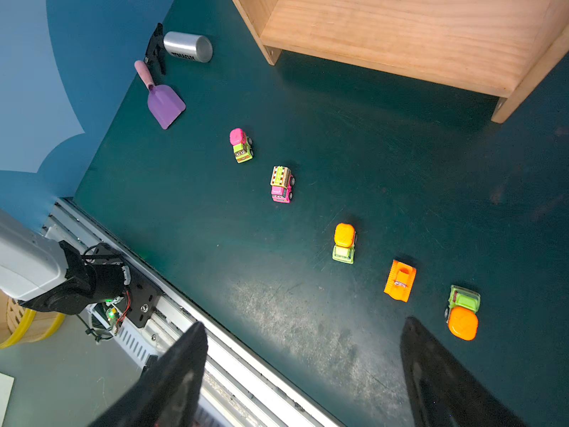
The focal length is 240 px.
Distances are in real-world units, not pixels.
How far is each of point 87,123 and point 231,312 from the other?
1.874 feet

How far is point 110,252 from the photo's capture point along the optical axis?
513mm

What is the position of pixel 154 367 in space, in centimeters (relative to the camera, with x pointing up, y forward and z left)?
(-4.2, 7.7, 3.8)

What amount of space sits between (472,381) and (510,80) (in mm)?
332

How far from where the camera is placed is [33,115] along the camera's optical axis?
53.4cm

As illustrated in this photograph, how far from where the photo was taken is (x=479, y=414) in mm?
59

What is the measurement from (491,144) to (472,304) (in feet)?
0.647

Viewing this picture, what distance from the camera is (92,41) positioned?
1.787ft

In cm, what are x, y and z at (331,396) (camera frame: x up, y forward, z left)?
(-22.6, 33.3, -6.4)

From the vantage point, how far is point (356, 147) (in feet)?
1.213

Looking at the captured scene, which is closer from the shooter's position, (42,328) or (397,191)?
(397,191)

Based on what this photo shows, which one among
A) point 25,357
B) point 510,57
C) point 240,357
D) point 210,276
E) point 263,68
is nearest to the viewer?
point 510,57

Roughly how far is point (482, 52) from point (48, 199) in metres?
0.904

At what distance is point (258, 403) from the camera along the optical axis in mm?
372

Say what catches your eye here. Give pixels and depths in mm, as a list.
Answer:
- green-and-orange truck [463, 312]: 261 mm

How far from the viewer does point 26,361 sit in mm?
567

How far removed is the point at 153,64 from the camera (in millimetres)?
586

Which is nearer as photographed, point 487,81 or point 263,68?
point 487,81
